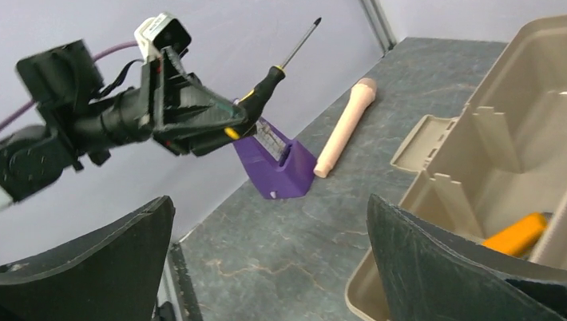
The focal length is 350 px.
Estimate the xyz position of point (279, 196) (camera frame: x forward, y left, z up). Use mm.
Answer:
(652, 9, -69)

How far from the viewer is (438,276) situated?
85 mm

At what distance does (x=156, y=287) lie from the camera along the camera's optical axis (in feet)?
0.410

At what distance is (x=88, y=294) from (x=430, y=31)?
81.5cm

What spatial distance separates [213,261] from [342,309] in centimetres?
28.6

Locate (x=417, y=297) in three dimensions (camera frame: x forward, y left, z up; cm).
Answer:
(9.7, -3.8, -3.8)

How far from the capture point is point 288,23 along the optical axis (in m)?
0.756

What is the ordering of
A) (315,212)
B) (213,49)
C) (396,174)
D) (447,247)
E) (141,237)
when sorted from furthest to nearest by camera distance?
(213,49), (315,212), (396,174), (141,237), (447,247)

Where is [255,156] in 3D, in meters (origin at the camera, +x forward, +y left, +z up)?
(0.599, 0.049, 0.008)

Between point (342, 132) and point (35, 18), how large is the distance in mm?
562

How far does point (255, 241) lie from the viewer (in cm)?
61.1

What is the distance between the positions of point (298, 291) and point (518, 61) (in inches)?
16.34

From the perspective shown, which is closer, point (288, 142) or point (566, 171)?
point (566, 171)

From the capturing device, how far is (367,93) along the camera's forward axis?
67.6 cm

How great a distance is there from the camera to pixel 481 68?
599mm

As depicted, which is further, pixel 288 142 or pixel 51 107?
pixel 288 142

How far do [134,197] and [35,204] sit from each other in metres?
0.183

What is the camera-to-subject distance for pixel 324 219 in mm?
557

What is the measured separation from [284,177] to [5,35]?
0.522 meters

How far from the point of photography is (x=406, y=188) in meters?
0.510

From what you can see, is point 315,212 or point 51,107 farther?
point 315,212

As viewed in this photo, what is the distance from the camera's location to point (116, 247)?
0.094 meters

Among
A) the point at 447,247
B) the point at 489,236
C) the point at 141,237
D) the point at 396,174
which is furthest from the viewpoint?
the point at 396,174
